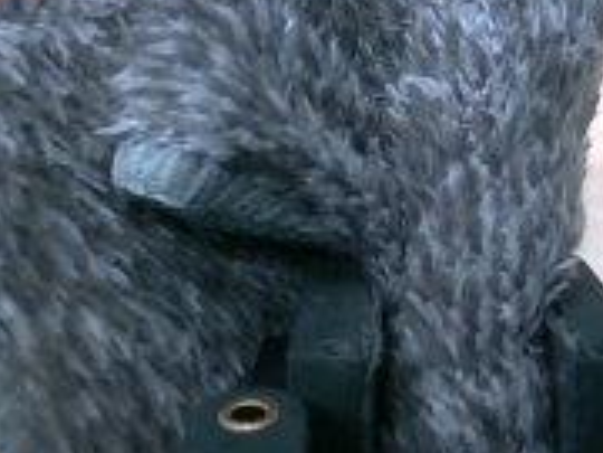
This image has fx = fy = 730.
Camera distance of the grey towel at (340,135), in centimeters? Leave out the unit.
9.3
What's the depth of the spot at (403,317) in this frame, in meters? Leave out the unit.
0.083
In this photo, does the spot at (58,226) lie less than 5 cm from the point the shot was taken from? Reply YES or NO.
NO
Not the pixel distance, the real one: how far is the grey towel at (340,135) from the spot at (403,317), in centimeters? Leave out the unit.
2.5
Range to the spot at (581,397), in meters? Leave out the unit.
0.072
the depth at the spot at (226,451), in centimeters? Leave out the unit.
6.7
